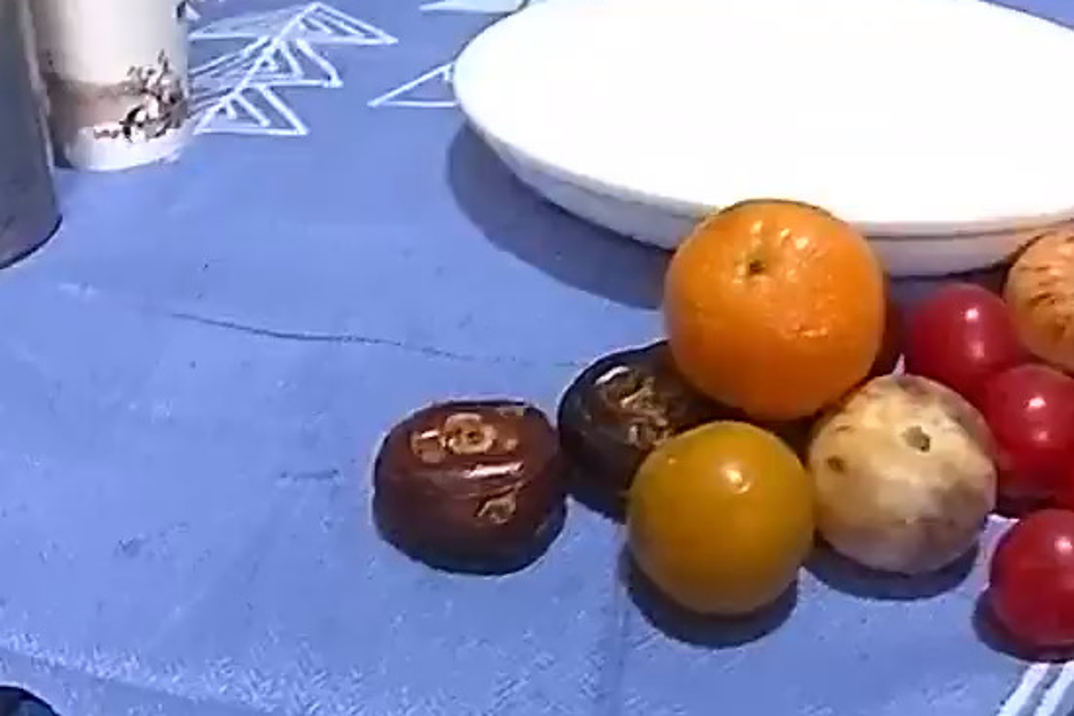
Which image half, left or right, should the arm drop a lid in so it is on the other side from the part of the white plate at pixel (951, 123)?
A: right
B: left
B
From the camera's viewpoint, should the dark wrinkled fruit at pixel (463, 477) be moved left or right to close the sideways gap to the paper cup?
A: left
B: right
A
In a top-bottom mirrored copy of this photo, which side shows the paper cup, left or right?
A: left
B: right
A
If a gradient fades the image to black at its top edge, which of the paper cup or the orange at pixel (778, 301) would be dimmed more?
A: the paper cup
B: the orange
A
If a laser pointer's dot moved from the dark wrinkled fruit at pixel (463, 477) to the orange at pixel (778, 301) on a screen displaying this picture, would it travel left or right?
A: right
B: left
A
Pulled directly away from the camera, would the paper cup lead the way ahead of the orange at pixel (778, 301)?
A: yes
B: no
A
